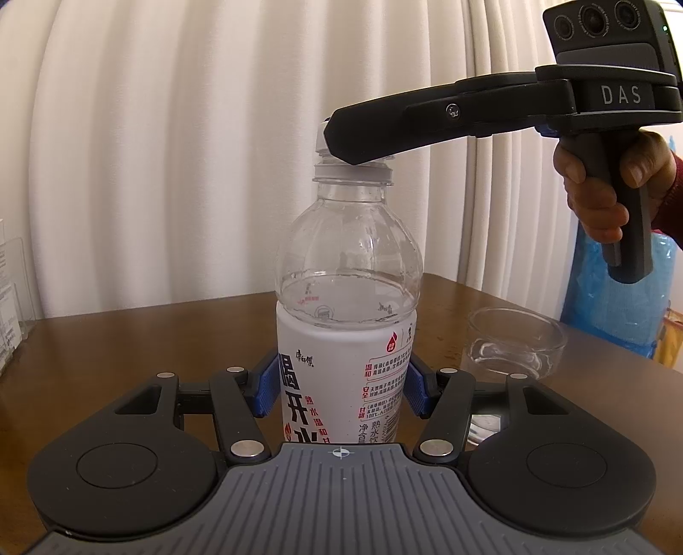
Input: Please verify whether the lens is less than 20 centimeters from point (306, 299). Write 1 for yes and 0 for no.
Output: 1
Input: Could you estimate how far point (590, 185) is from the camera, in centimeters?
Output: Its depth is about 12.8 centimeters.
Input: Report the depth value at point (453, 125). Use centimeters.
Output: Point (453, 125) sits about 8.5 centimeters away.
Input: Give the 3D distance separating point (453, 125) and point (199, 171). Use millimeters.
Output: Roughly 432 millimeters.
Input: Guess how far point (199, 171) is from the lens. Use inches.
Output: 16.7 inches.
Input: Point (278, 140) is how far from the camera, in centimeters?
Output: I'd estimate 48.1 centimeters.
